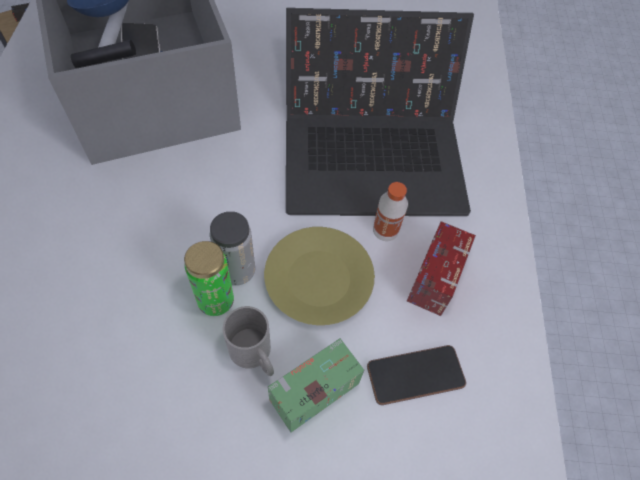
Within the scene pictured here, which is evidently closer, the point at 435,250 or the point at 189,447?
the point at 189,447

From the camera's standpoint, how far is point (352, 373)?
0.793m

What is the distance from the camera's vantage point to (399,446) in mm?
816

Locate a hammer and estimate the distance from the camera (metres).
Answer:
[106, 45], 0.980 metres

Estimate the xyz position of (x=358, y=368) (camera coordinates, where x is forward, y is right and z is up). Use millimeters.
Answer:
(797, 57, -189)

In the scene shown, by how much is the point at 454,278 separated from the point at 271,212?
1.176 feet

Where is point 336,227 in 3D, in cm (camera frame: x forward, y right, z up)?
(100.9, 3.1, 2.3)

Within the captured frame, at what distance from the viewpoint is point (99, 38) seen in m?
1.233

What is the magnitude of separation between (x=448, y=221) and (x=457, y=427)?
0.378 metres

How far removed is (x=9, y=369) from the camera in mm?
846

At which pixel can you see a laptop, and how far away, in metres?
(374, 110), 1.122 metres

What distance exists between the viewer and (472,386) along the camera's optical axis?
86.8cm

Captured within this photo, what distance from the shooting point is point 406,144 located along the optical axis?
1103 mm

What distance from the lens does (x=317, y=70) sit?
106.7 centimetres

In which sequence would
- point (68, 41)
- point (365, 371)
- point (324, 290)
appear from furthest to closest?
point (68, 41) → point (324, 290) → point (365, 371)

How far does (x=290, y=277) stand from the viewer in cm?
94.7

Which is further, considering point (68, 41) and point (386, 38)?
point (68, 41)

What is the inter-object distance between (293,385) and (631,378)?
5.174 ft

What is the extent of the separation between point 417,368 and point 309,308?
20.1 cm
